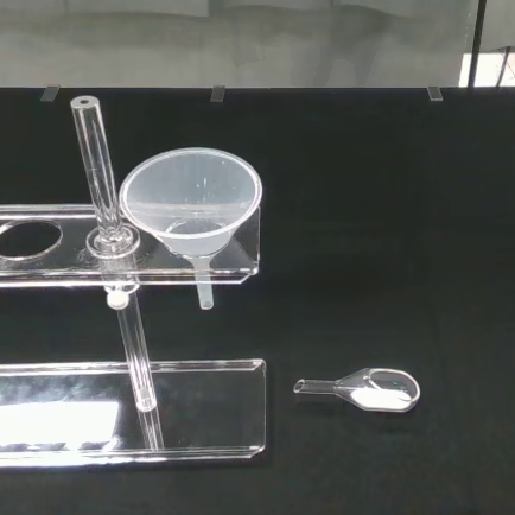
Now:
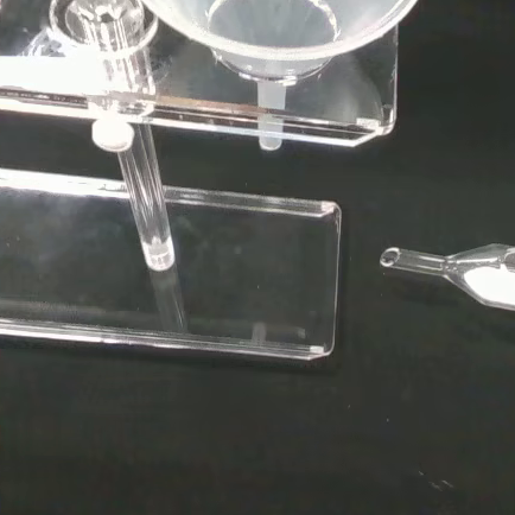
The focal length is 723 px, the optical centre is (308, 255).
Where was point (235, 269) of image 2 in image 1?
[197, 407]
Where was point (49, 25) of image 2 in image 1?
[86, 247]
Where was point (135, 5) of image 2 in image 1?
[129, 235]
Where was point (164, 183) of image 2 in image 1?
[147, 361]
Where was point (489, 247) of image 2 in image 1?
[362, 370]
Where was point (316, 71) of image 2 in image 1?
[220, 250]
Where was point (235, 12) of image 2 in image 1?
[179, 229]
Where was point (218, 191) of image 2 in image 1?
[185, 360]
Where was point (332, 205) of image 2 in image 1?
[260, 361]
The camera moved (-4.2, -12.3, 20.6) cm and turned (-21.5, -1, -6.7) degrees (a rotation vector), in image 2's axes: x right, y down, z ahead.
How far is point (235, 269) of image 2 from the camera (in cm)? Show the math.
Same point in image 1: (197, 407)
Lens distortion: small
Without the rotation = (197, 407) rotated by (21.5, 1, 6.7) degrees = (210, 120)
Parallax in y = 120 - 269 = -149 px
Pixels from centre = 120 - 255 = -135 px
Depth = (focal length * move down - pixels from centre * move ahead) / parallax = (723 * (-12.3) - (-135) * 20.6) / (-149) = (-8892.9 - (-2781)) / (-149) = -6111.9 / (-149) = 41.0 cm
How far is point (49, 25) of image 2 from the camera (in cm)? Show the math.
Same point in image 1: (86, 247)
Lens distortion: small
Without the rotation = (86, 247) rotated by (21.5, 1, 6.7) degrees = (101, -66)
Parallax in y = -66 - 25 = -91 px
Pixels from centre = -66 - 255 = -321 px
Depth = (focal length * move down - pixels from centre * move ahead) / parallax = (723 * (-12.3) - (-321) * 20.6) / (-91) = (-8892.9 - (-6612.6)) / (-91) = -2280.3 / (-91) = 25.1 cm
